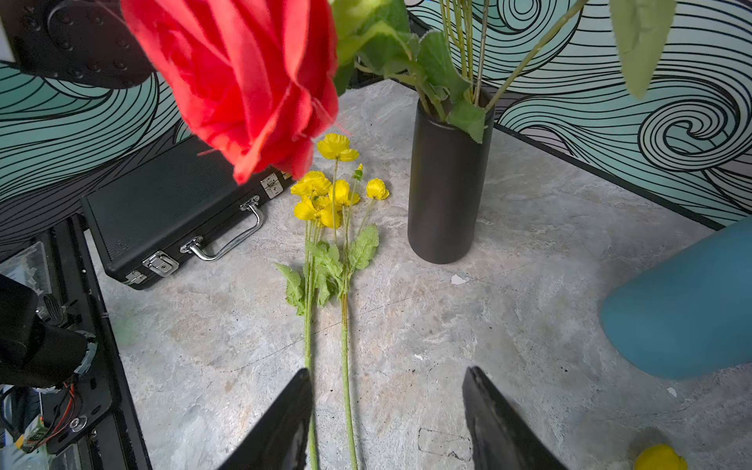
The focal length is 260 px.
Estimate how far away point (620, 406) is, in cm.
28.7
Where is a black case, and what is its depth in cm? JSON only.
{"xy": [176, 201], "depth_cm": 41.7}
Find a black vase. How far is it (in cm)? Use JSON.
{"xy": [450, 159], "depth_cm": 25.5}
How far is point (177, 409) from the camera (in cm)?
31.8
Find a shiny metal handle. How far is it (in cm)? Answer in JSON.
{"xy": [194, 245], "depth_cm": 41.4}
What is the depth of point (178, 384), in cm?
33.3
